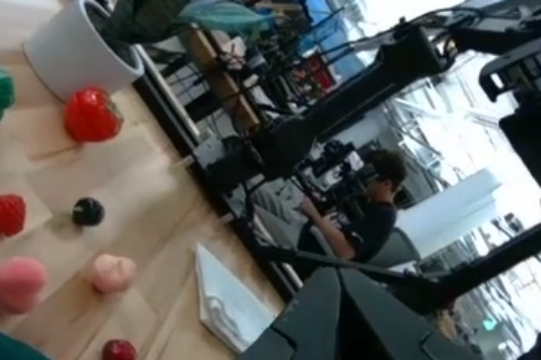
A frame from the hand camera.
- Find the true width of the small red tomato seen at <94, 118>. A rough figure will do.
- Around 5 centimetres
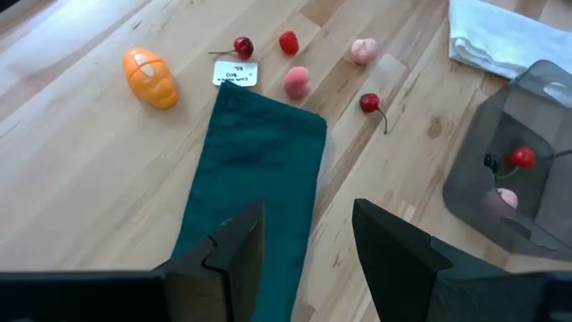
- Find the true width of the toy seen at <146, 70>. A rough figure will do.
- Around 4 centimetres
